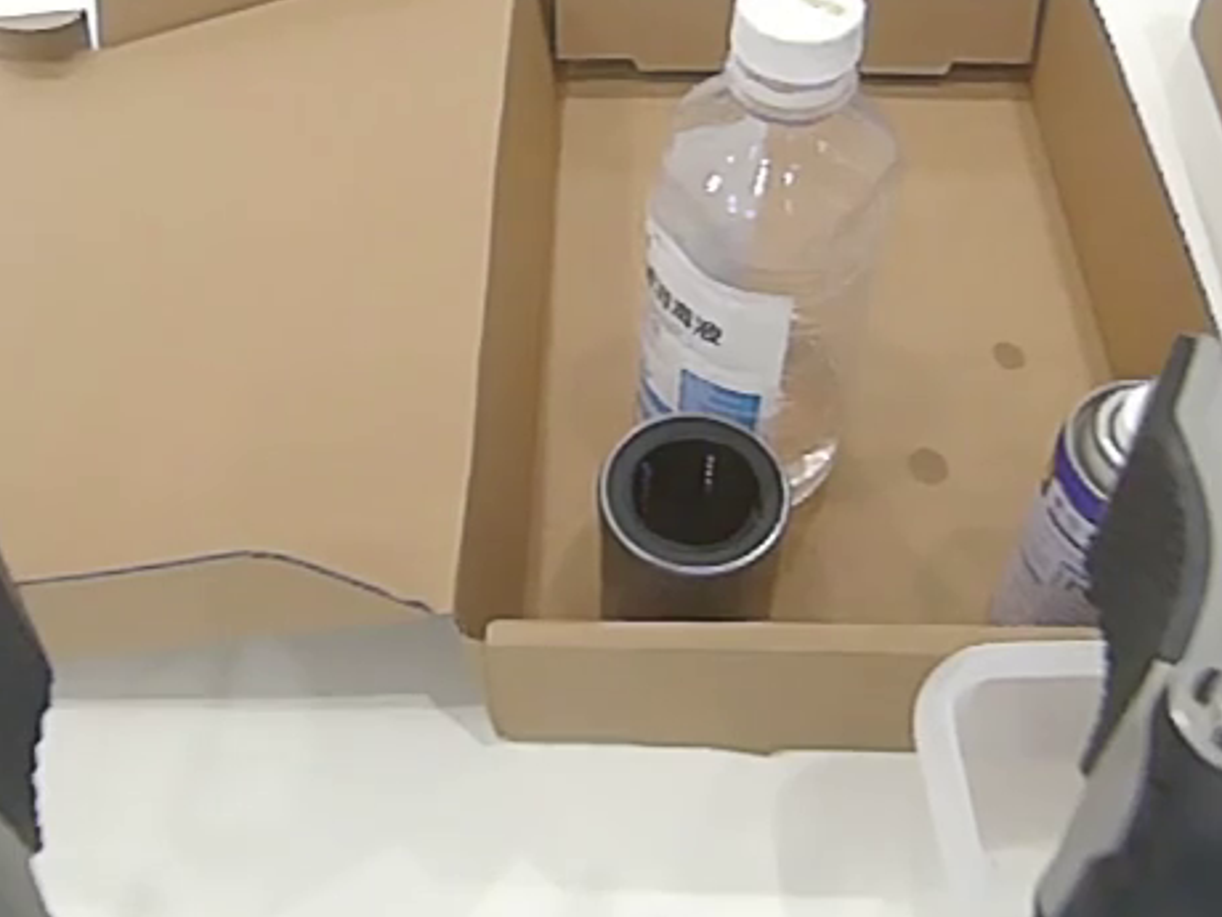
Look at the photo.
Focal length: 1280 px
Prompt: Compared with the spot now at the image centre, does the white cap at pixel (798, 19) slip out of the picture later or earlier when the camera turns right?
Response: later

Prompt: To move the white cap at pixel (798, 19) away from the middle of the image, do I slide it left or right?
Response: right

